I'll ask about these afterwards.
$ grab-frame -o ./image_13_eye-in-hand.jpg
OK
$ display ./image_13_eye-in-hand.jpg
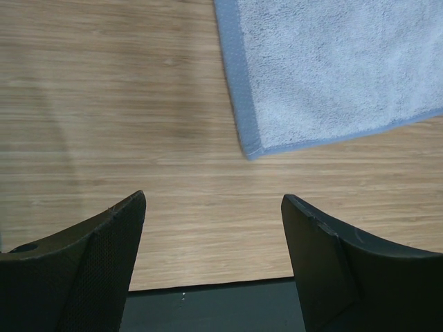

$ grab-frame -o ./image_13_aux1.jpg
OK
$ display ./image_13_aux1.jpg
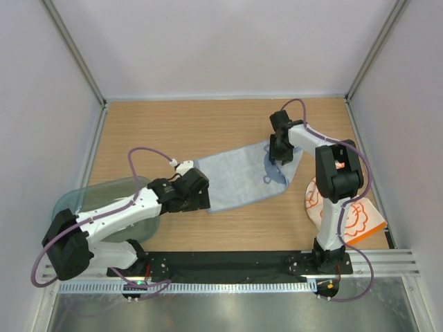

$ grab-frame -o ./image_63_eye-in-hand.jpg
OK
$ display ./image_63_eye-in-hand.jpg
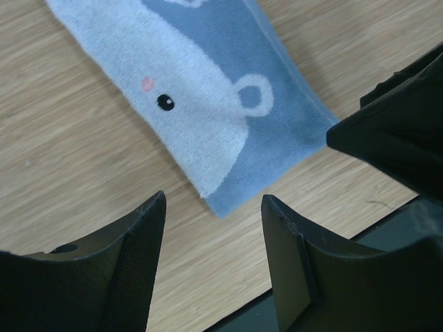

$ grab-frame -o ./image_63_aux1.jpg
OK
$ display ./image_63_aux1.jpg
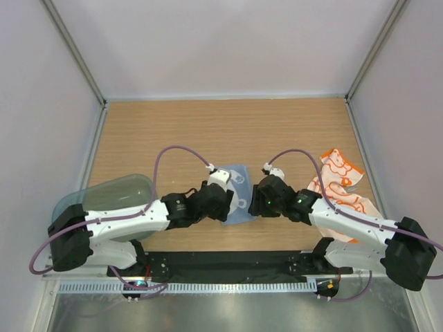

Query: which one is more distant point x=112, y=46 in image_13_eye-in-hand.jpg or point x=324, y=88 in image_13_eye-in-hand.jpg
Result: point x=324, y=88 in image_13_eye-in-hand.jpg
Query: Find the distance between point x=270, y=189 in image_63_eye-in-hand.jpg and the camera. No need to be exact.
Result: 25 centimetres
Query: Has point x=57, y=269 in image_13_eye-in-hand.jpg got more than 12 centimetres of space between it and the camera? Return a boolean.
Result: false
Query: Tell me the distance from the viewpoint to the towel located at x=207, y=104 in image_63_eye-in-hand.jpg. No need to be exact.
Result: 22 centimetres
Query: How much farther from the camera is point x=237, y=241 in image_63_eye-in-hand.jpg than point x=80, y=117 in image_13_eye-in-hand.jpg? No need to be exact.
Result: 6 centimetres
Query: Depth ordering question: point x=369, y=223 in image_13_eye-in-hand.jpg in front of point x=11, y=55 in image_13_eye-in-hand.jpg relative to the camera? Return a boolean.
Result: false
